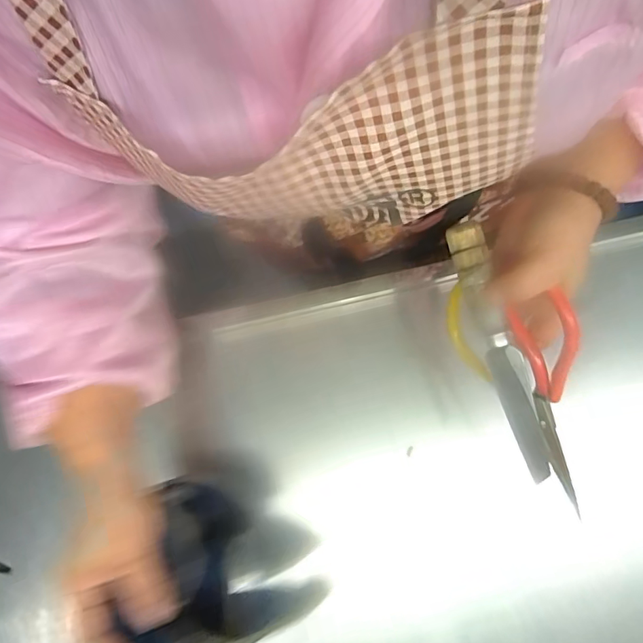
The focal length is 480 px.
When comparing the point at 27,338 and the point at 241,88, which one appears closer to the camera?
the point at 241,88

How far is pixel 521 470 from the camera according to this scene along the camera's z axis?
0.54m

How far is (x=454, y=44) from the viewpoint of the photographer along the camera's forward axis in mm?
185

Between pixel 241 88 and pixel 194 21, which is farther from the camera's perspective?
pixel 241 88

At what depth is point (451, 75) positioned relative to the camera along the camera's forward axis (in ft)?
0.65

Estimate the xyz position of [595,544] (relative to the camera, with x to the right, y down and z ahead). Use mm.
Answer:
(277, 224, 470)

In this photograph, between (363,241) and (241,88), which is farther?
(363,241)

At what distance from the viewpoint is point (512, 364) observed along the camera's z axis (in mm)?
357

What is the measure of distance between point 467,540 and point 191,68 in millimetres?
517

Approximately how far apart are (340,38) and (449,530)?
20.23 inches

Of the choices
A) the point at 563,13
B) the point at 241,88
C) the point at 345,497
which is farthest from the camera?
the point at 345,497

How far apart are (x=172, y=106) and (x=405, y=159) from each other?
11.6cm

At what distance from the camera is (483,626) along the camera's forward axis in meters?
0.47

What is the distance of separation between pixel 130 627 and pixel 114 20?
0.36 m

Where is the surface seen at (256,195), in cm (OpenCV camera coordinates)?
(-3.6, -7.2, 27.2)

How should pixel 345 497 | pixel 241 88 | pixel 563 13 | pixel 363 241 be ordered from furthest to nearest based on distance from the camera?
pixel 345 497 → pixel 363 241 → pixel 241 88 → pixel 563 13

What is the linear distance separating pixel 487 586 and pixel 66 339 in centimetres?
46.2

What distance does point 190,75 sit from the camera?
210 mm

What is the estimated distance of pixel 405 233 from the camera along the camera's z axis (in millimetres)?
469

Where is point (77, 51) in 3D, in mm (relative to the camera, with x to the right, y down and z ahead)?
(-103, -115, 206)

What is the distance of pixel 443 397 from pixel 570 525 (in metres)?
0.20

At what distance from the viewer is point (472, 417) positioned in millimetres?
595

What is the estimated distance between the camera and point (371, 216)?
33.1cm
